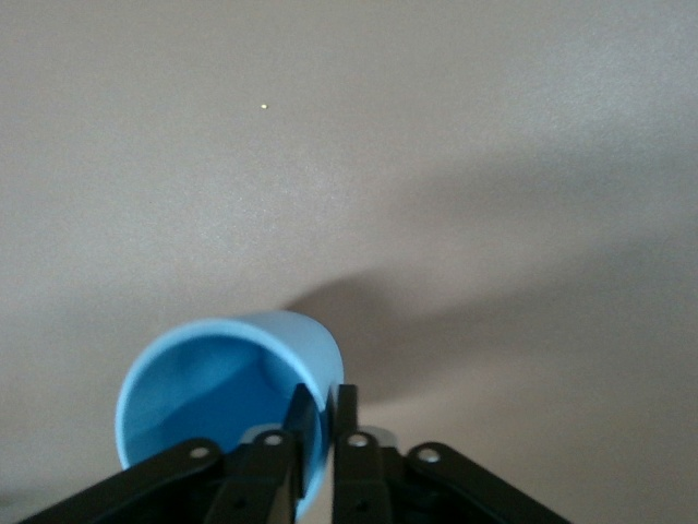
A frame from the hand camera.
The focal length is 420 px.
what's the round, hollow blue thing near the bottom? it looks like a light blue plastic cup.
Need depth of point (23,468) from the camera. 28.3cm
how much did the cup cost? can't tell from the photo
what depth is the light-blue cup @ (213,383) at 19.8cm
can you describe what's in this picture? a black robot gripper is holding a light blue cup by its rim over a plain greyish surface, with a soft shadow off to the right.
